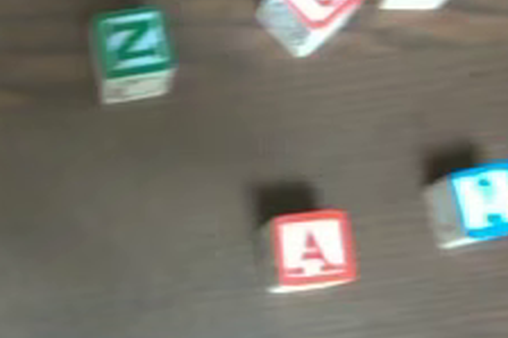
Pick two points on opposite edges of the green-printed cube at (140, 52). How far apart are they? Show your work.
True size ≈ 3.1 cm
Endpoints: (96, 60), (170, 48)
Size in the image = sqrt((170 - 96)^2 + (60 - 48)^2) = 75 px
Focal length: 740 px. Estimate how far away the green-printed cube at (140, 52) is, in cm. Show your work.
Distance from the camera = focal length * true size / size in the image = 740 * 3.1 / 75 = 30.6 cm
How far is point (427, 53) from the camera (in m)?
0.353
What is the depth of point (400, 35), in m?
0.353
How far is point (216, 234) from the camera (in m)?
0.330
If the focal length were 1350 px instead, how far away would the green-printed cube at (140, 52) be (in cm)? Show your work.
Distance from the camera = focal length * true size / size in the image = 1350 * 3.1 / 75 = 55.8 cm
